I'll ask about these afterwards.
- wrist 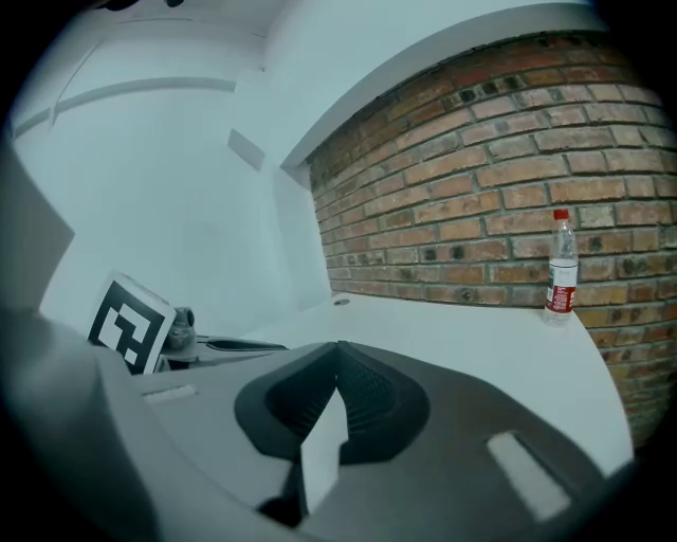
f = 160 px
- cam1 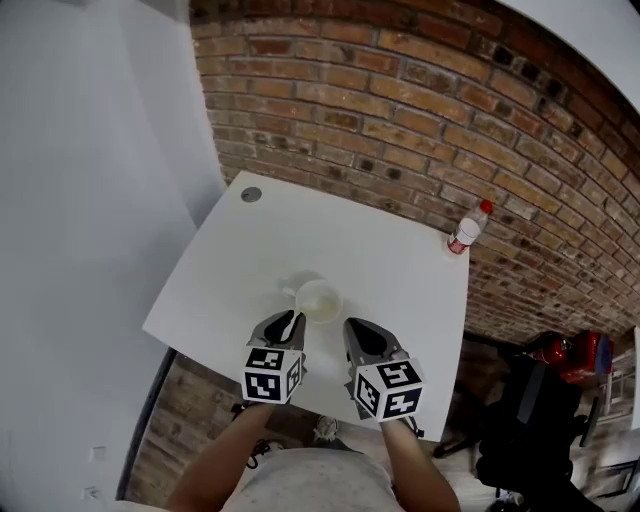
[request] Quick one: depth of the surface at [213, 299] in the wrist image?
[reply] About 0.615m.
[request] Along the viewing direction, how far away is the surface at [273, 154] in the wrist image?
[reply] About 0.642m.
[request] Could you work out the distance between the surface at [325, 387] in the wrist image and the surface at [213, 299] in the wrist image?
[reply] About 0.778m.
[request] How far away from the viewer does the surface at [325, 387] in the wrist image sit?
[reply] About 0.088m.
